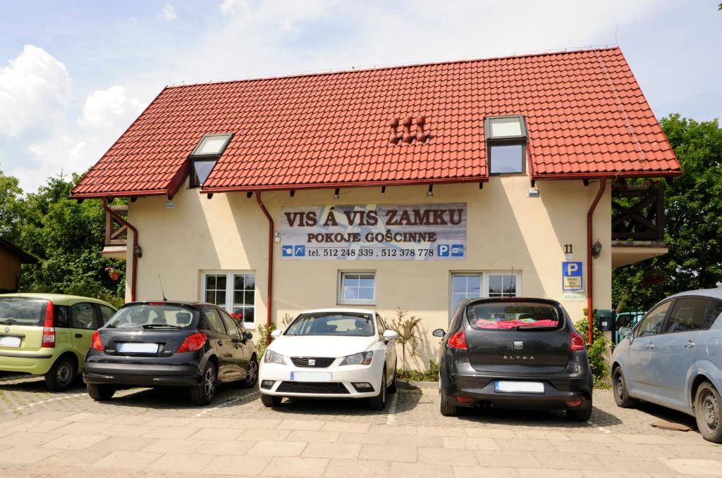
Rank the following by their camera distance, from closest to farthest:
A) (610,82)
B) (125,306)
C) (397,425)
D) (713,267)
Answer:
1. (397,425)
2. (125,306)
3. (610,82)
4. (713,267)

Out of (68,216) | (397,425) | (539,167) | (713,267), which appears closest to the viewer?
(397,425)

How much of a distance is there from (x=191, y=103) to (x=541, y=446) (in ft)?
46.9

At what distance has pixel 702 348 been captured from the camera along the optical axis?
696cm

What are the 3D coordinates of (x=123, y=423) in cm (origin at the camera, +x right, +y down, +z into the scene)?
(-291, 226, 761)

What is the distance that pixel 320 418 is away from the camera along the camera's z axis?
8.03 metres

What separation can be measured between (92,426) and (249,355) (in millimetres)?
3898

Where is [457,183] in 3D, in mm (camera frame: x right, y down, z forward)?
(1971, -1141, 12719)

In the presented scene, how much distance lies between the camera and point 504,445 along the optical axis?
21.8 feet

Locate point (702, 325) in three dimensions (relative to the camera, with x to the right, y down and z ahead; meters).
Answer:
(3.94, 1.00, 7.16)

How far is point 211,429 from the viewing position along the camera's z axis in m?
7.33

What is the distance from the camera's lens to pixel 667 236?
87.4 feet

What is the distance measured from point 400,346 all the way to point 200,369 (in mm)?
5300

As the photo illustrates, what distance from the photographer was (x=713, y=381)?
21.7ft

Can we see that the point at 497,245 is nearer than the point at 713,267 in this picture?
Yes

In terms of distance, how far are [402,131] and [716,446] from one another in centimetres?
928

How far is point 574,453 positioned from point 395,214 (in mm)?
7555

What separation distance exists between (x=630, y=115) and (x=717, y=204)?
16432 millimetres

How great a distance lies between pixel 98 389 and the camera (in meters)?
9.03

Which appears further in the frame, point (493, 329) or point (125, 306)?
point (125, 306)

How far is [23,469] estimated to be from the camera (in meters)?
5.53

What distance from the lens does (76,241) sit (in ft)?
115

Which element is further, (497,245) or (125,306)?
(497,245)
